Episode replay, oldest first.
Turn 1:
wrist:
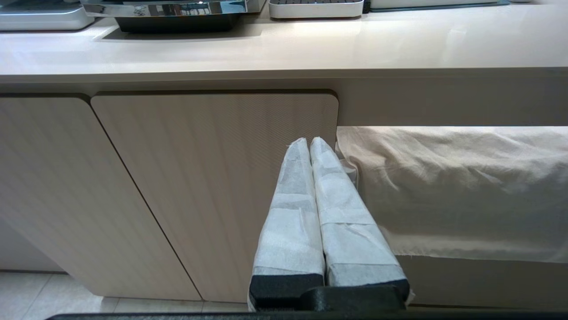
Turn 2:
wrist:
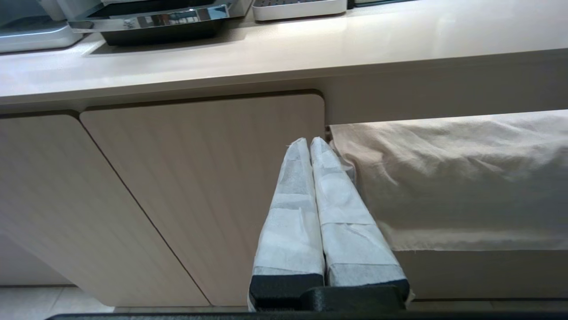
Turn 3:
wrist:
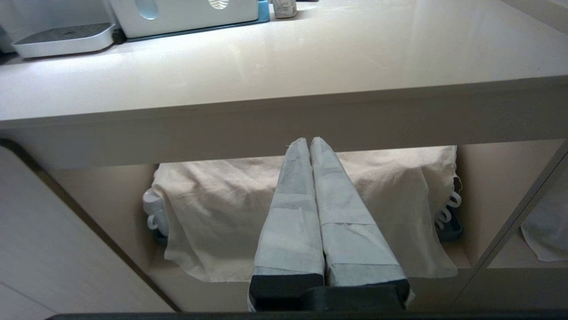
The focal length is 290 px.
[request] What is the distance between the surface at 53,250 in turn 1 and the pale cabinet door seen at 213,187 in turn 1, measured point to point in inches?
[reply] around 26.5 inches
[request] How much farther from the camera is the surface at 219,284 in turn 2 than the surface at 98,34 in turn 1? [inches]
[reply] 13.9 inches
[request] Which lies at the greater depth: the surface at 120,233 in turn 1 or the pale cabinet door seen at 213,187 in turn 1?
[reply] the surface at 120,233 in turn 1
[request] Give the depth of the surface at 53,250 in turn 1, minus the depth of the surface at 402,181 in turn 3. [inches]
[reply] 10.1 inches
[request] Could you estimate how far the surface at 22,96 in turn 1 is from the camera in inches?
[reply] around 19.0 inches
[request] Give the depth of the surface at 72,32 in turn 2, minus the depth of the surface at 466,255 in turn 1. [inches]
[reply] -5.9 inches
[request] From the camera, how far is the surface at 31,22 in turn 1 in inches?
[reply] around 23.1 inches
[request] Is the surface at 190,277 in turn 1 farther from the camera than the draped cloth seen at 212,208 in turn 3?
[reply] yes
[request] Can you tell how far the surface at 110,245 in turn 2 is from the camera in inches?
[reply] around 30.9 inches
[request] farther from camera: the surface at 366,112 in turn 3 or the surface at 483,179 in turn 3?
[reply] the surface at 483,179 in turn 3
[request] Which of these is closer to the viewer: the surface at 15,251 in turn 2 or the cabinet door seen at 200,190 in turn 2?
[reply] the cabinet door seen at 200,190 in turn 2
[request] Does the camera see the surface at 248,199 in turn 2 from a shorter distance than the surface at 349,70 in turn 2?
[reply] no
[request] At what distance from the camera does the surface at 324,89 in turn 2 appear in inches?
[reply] around 17.6 inches
